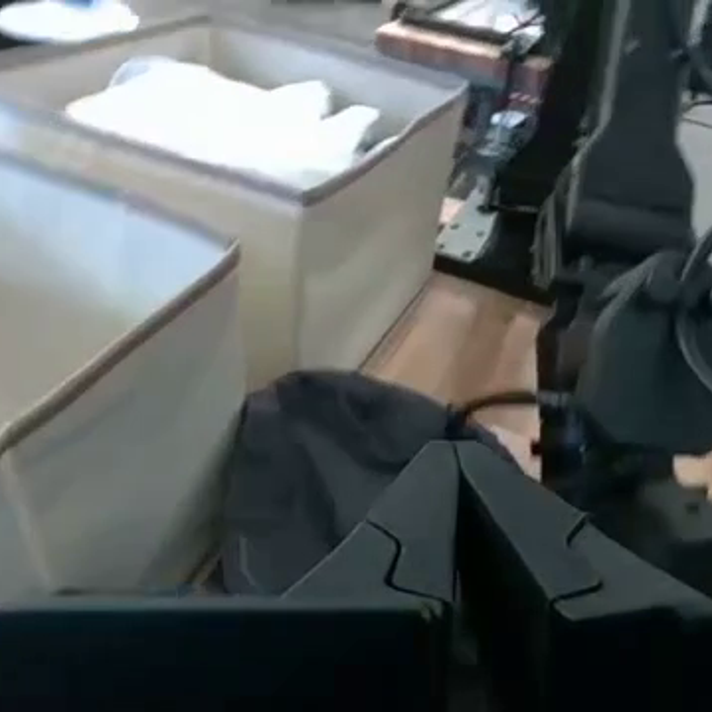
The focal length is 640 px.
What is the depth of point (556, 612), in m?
0.058
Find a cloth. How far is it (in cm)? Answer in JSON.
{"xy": [339, 428], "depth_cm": 41.1}
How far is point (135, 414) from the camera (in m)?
0.258
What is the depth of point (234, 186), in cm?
36.9
